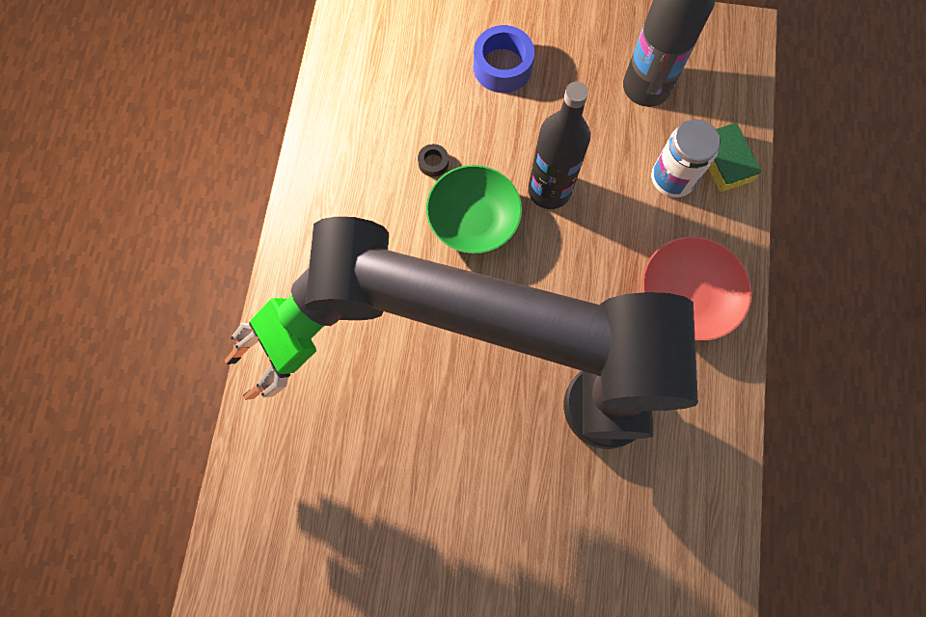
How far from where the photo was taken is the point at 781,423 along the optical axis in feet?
6.777

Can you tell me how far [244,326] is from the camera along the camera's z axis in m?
1.041

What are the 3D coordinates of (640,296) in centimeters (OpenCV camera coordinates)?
(18.6, -1.3, 77.2)

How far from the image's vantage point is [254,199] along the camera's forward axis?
2.241m

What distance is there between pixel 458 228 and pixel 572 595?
1.978 ft

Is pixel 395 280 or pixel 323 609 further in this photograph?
pixel 323 609

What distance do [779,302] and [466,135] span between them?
129.3cm

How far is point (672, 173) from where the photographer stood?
3.926ft

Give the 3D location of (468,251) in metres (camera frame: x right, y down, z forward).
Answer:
(0.009, -0.093, 1.196)

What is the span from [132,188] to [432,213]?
141.0 centimetres

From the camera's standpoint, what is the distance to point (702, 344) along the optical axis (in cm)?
120.0

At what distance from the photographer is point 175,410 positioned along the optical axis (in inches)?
81.22

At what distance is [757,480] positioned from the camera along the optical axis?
114.1 cm

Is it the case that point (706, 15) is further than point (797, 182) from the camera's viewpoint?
No

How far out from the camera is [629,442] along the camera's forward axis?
1.124m

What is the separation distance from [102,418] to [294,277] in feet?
3.791

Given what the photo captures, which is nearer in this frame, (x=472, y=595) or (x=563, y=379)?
(x=472, y=595)
